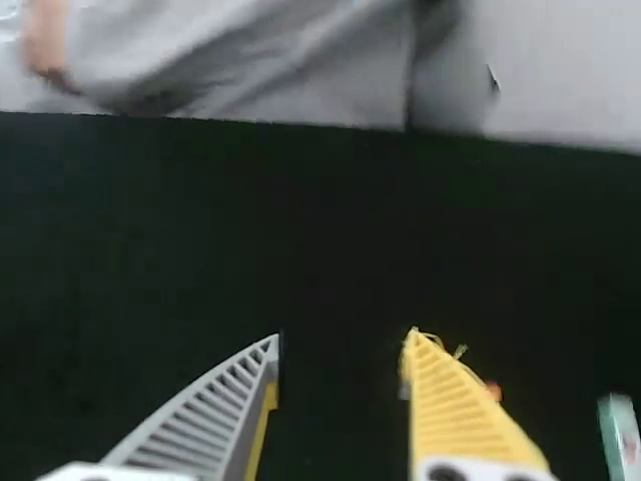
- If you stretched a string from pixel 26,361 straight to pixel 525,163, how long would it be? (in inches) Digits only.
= 17.6
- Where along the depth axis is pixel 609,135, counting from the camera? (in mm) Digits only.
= 490
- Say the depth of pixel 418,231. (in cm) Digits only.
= 38.4
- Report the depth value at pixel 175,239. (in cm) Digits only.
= 35.2
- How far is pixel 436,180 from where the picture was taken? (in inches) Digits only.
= 16.5
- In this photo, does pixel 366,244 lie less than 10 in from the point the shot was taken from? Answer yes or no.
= no
